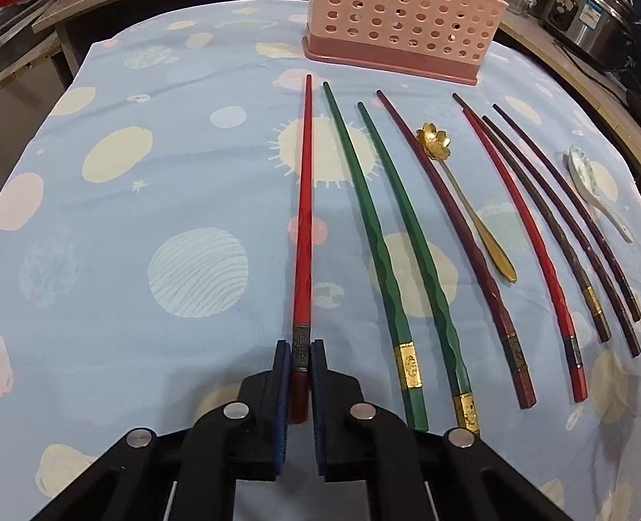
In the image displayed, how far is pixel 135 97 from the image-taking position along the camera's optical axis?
0.656ft

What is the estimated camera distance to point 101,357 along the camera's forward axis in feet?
0.368

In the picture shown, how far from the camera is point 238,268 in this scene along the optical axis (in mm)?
142

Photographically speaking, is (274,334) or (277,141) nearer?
(274,334)

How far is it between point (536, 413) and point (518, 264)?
0.086m

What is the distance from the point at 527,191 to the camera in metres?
0.197

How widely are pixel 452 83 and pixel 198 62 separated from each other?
242 mm

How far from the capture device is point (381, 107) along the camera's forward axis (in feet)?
0.715

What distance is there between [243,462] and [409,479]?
36mm

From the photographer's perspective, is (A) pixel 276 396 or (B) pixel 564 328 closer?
(A) pixel 276 396

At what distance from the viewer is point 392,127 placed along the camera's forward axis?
207mm

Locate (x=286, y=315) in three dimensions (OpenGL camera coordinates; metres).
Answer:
(-0.014, -0.023, -0.134)

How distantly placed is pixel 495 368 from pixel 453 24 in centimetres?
28.5

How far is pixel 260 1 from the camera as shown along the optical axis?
1.115 feet

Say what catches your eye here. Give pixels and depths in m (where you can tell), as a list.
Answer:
- gold flower spoon (459, 190): 0.185 m
- pink perforated utensil holder (393, 6): 0.201 m
- blue patterned cloth (117, 262): 0.134 m
- white ceramic spoon (593, 190)
- bright red chopstick (304, 221): 0.157 m

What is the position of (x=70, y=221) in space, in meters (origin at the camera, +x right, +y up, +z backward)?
(-0.143, 0.024, -0.141)

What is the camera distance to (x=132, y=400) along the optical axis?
106mm

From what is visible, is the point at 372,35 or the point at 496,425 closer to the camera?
the point at 496,425
